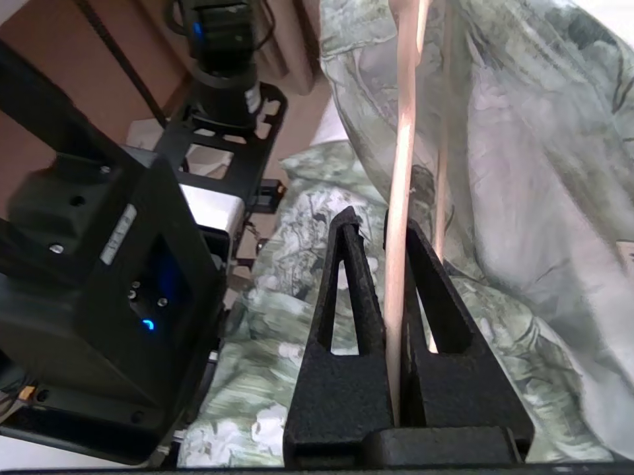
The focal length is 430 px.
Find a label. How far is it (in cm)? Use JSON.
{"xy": [107, 254], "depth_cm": 25.9}
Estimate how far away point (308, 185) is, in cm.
53.4
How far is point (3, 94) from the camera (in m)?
0.23
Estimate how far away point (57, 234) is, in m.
0.24
